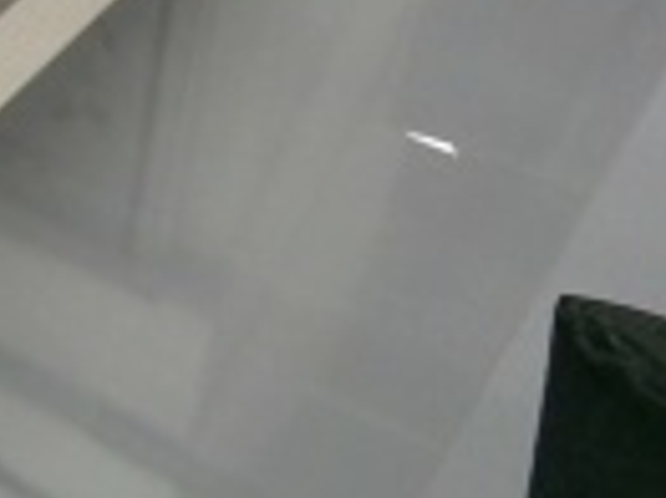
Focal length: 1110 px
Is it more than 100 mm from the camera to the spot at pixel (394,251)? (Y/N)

Y.

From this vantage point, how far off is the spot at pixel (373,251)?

190 mm.

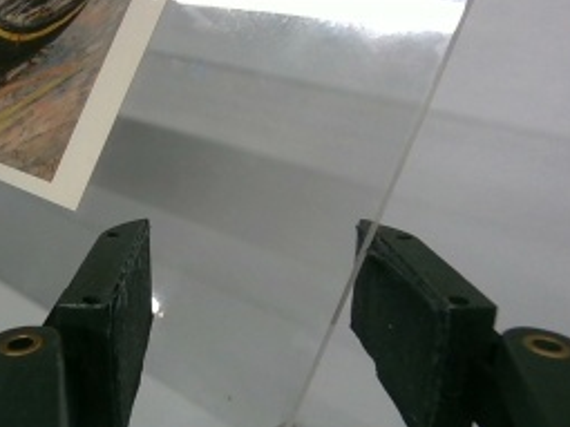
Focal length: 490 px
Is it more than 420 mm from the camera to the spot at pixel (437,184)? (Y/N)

N.

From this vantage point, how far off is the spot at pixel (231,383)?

165 mm.

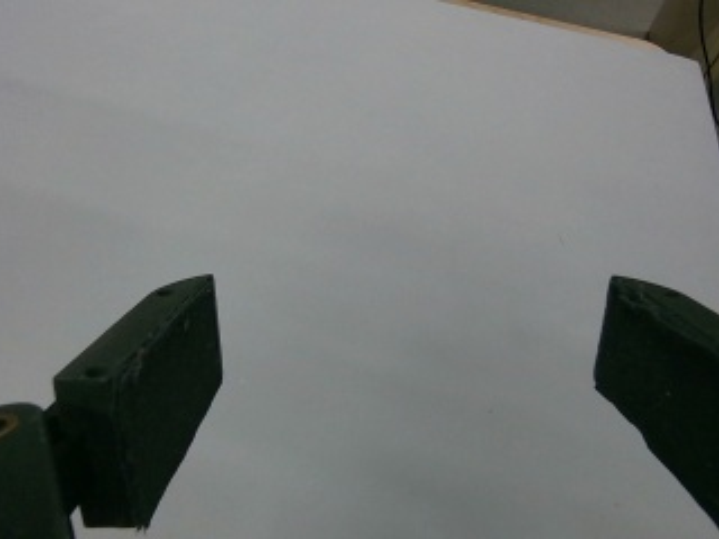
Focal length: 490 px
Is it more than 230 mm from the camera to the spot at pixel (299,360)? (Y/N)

N.

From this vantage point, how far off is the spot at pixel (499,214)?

220 mm.

